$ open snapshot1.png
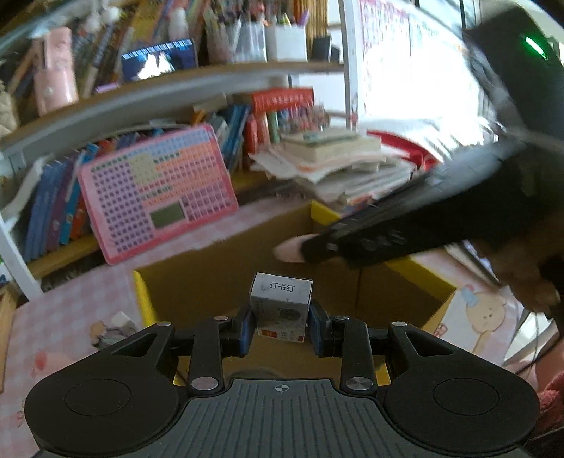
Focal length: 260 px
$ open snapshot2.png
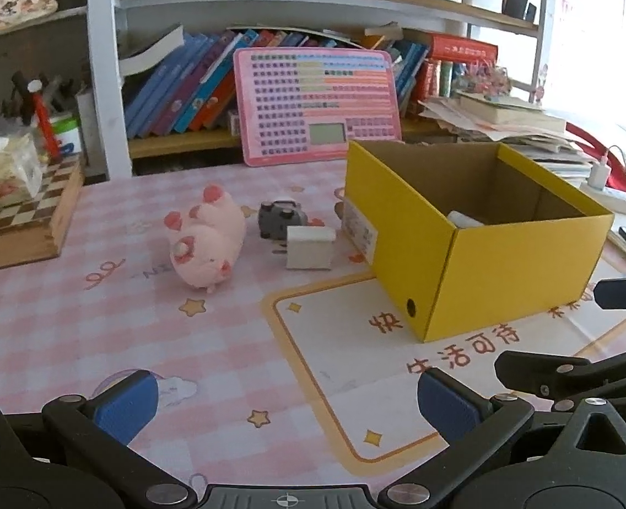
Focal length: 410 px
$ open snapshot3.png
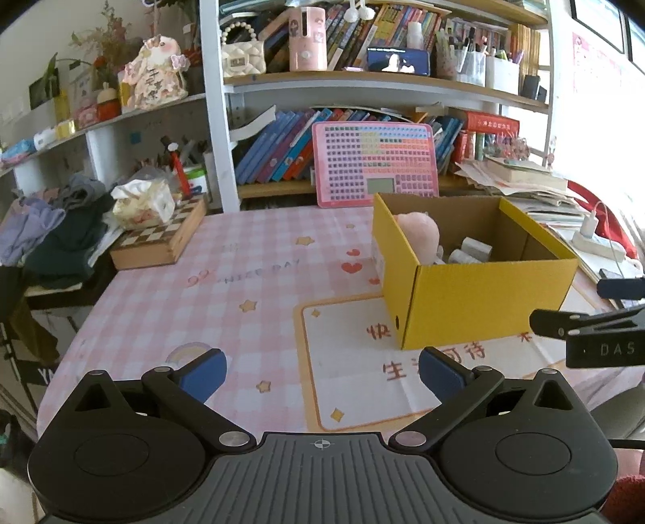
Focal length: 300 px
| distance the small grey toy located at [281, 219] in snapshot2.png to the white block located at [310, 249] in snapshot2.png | 0.06 m. |
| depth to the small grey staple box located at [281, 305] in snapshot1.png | 0.13 m. |
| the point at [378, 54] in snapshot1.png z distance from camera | 1.03 m. |
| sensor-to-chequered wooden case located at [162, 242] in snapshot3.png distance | 0.51 m. |
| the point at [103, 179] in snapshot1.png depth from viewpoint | 0.44 m. |
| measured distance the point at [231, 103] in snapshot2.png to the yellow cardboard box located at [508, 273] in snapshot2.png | 0.60 m. |
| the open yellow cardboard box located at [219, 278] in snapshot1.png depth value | 0.32 m. |
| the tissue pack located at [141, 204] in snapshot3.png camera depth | 0.53 m. |
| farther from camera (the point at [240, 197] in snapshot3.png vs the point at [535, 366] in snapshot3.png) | The point at [240, 197] in snapshot3.png. |
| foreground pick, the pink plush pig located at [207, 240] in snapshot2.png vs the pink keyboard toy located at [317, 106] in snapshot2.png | The pink plush pig. |
